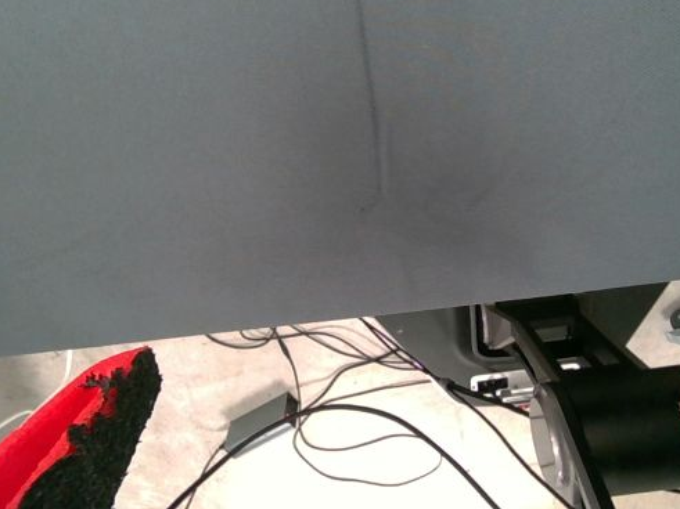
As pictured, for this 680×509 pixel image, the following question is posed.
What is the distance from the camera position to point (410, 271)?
0.291 meters

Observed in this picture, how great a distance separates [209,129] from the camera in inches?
10.03

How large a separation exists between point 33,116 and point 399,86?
168 millimetres

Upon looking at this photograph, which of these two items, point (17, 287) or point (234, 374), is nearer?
point (17, 287)

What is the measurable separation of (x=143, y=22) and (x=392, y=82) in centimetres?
10.9

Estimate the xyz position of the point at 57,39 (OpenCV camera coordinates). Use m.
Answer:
(-0.121, -0.092, 0.237)

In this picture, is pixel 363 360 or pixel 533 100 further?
pixel 363 360

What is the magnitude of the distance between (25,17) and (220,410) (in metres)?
1.492

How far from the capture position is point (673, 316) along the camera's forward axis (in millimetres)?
1252

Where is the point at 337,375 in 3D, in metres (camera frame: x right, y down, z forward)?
(-0.005, 0.327, 1.471)

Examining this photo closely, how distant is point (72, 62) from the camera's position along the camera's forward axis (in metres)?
0.241

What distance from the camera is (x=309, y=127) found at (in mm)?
253

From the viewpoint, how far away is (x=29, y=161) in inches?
10.42

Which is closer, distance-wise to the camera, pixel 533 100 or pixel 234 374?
pixel 533 100

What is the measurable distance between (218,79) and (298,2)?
4.9 centimetres

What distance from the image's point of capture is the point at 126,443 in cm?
8.5

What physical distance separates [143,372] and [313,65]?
182 mm

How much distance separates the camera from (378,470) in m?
1.650

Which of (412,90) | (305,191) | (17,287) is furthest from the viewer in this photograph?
(17,287)

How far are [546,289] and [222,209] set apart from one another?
18.0 centimetres

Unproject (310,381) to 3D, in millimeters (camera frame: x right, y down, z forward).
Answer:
(-77, 346, 1491)

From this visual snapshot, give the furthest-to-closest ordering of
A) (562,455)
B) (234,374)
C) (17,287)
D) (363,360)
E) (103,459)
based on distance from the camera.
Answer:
1. (234,374)
2. (363,360)
3. (562,455)
4. (17,287)
5. (103,459)

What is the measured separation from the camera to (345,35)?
233mm
